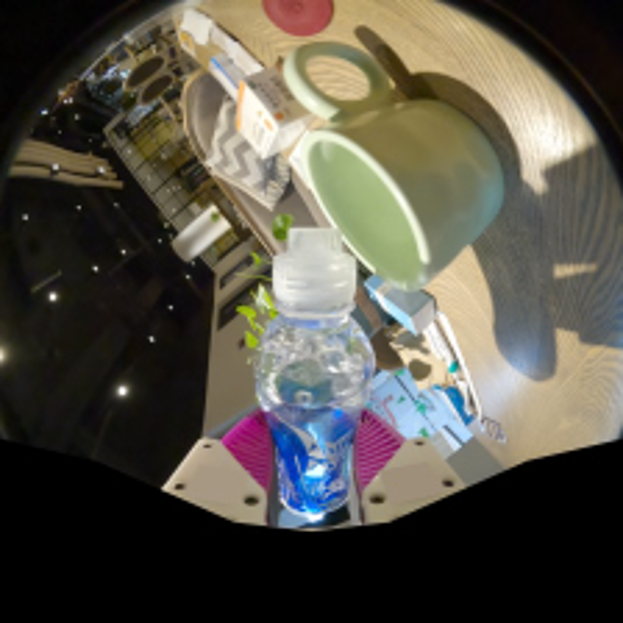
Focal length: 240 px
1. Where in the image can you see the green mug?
(390, 173)
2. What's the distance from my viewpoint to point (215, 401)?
~225.2 cm
